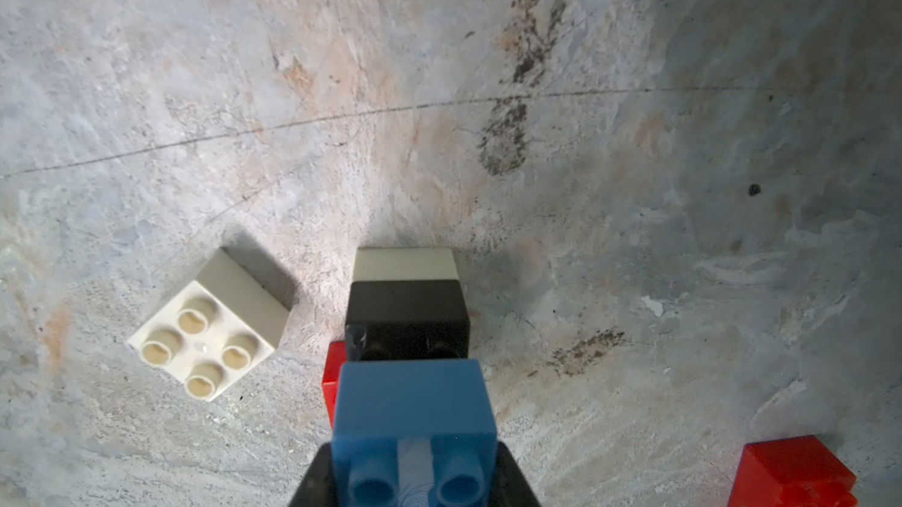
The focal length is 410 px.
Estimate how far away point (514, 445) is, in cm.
17.7
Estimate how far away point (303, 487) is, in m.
0.079
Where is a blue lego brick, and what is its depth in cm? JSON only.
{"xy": [414, 441], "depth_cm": 7.9}
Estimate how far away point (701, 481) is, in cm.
19.2
